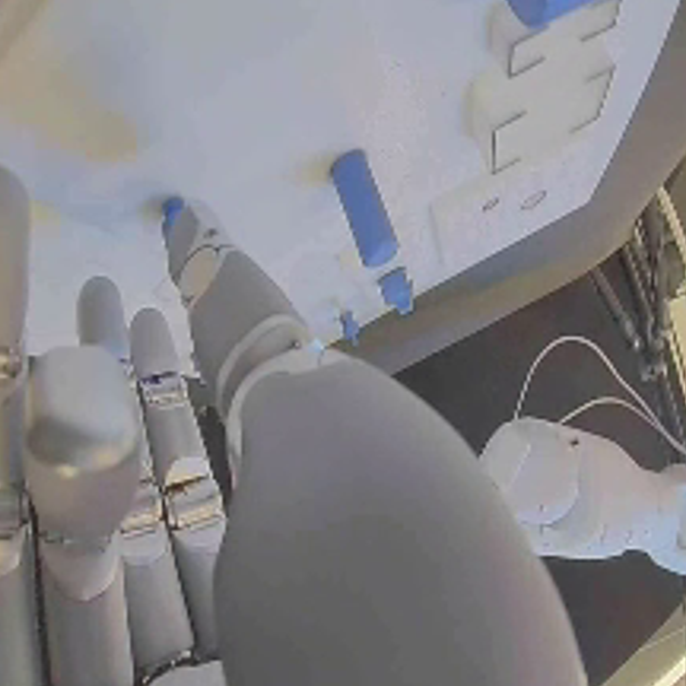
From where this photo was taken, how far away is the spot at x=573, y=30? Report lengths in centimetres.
15.4 cm.
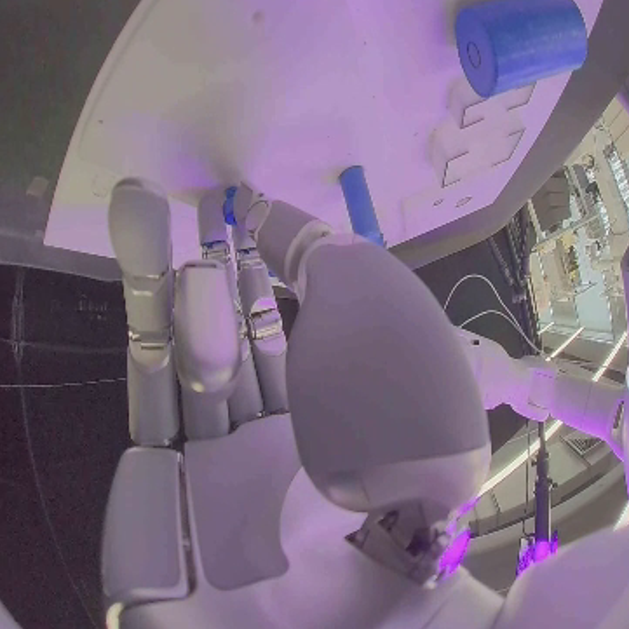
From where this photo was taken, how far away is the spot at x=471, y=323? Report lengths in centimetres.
73.4 cm.
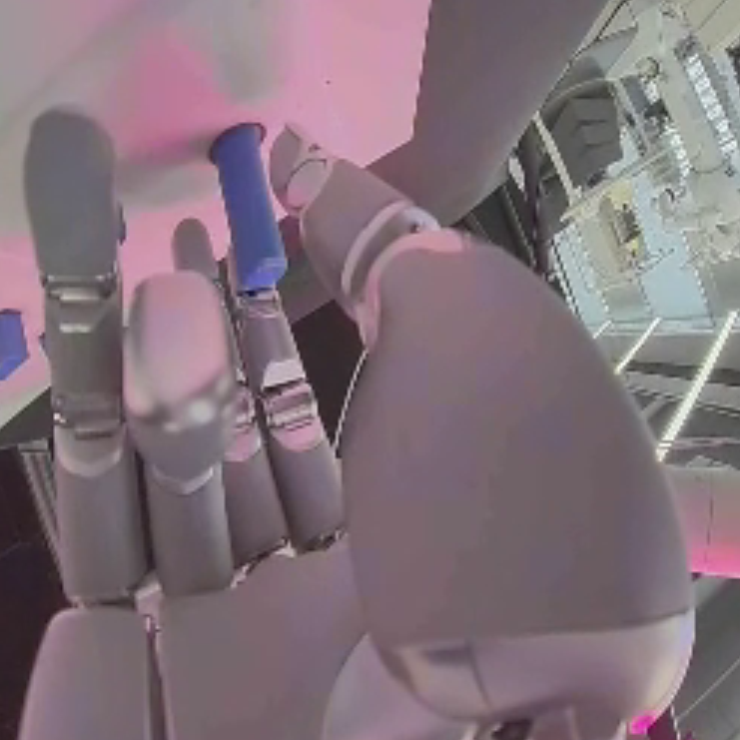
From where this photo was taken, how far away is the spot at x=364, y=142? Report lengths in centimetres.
20.5 cm.
